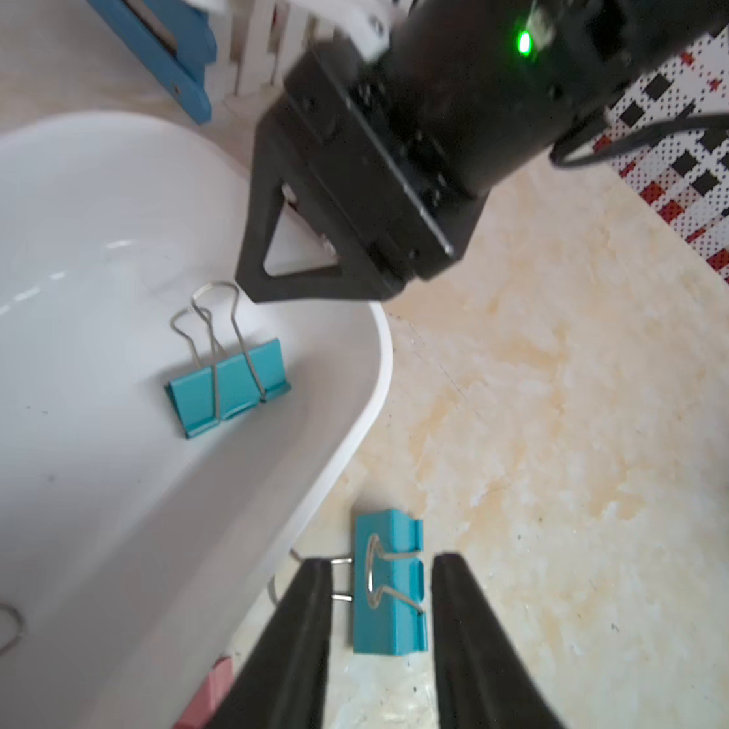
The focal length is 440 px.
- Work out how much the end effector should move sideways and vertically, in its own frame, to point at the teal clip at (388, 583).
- 0.004 m right, 0.080 m down.
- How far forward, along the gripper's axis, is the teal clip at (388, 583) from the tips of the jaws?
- 0.056 m.
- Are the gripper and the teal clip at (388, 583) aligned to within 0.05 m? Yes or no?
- No.
